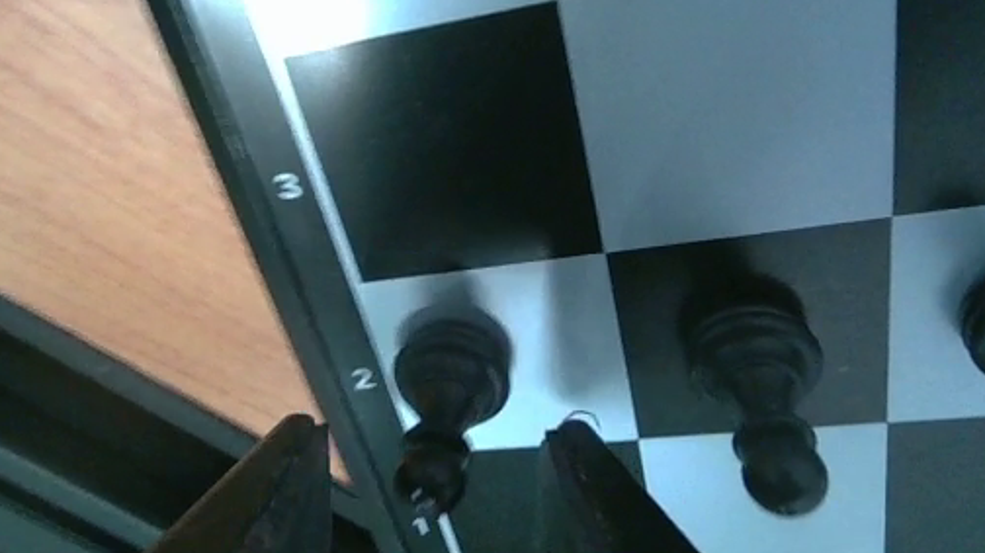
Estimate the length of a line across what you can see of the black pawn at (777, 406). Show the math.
Actual size ~ 2.5 cm
Edge pixels: (726, 297), (822, 500)
Size in pixels = sqrt((822 - 726)**2 + (500 - 297)**2) = 225 px
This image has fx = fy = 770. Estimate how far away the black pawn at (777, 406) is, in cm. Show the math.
Distance from the camera = focal length * actual size / size in pixels = 770 * 2.5 / 225 = 8.6 cm
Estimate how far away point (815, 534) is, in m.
0.111
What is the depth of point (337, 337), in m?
0.106
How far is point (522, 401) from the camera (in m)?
0.107
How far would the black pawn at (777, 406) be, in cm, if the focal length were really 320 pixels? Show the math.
Distance from the camera = focal length * actual size / size in pixels = 320 * 2.5 / 225 = 3.6 cm
